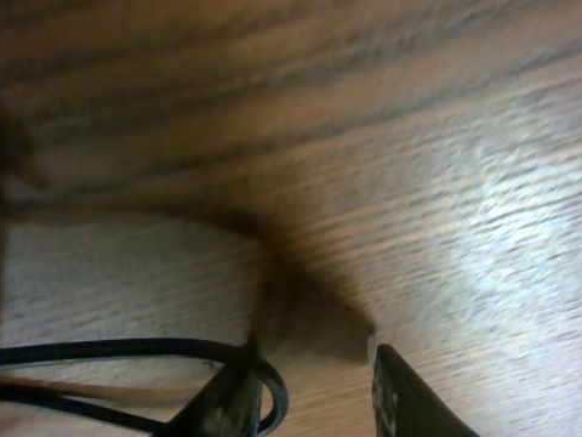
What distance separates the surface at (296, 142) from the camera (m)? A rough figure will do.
0.07 metres.
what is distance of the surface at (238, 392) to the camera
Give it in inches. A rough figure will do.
3 inches.
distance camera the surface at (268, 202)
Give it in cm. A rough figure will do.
8 centimetres.
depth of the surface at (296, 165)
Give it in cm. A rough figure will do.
7 centimetres.
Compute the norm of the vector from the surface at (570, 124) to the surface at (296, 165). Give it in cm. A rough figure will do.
5 centimetres.
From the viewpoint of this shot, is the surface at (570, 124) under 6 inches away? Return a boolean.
True
